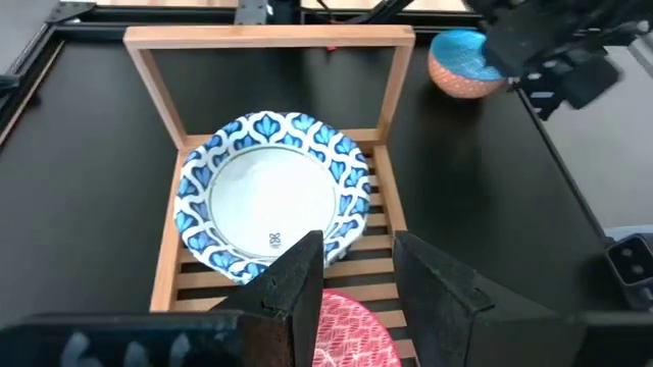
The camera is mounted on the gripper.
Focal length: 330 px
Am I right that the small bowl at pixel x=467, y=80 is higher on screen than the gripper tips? yes
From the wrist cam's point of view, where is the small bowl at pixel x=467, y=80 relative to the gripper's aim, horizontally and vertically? right: 17.9cm / up: 3.9cm
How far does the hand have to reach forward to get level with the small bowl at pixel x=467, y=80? 38.1cm
